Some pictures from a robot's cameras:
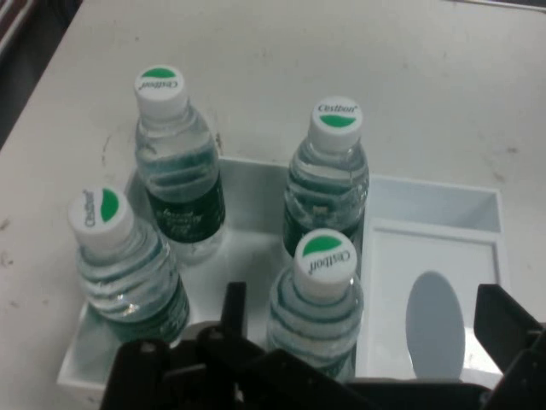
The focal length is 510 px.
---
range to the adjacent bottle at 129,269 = 30 centimeters.
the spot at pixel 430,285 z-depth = 38 centimeters.
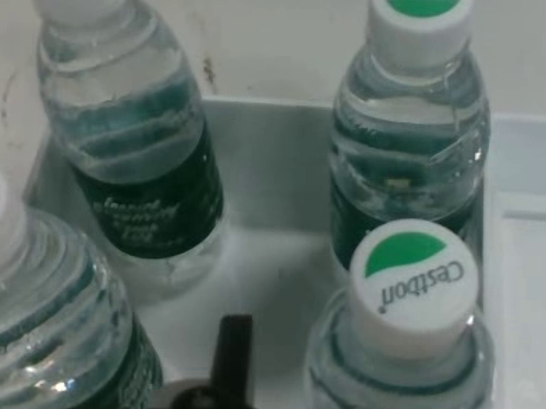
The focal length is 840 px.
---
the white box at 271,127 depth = 39 centimeters.
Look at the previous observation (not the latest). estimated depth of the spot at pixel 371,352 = 35 centimeters.
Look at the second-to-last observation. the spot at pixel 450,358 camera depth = 35 centimeters.
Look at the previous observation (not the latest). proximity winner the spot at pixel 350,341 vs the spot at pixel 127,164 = The spot at pixel 350,341.
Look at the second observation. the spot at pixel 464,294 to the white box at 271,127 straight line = 20 centimeters.
